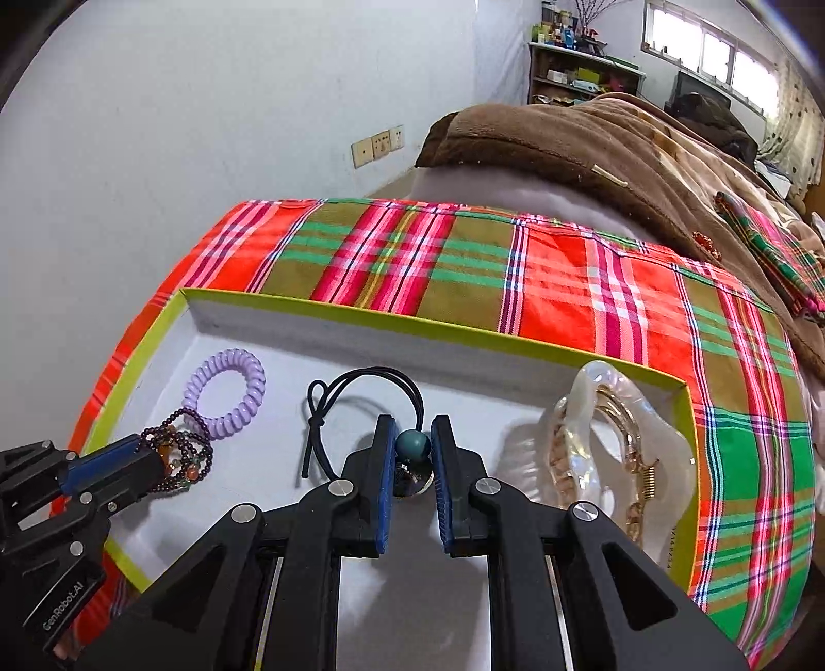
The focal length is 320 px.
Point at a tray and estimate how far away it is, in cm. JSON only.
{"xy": [413, 606], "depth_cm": 9.1}
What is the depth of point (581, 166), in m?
0.25
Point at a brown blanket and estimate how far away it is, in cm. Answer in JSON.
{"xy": [614, 147], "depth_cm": 28.0}
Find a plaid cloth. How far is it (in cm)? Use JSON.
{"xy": [528, 275], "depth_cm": 17.5}
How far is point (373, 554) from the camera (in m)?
0.07
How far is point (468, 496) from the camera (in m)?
0.08
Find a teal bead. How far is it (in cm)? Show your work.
Position in the image: (411, 443)
Edge pixels: (412, 429), (412, 462)
Apparent span = 462 − 429 = 33 px
Physical span ≈ 1.2 cm
Depth = focal length × physical span / apparent span = 320 × 1.2 / 33 = 11.6 cm
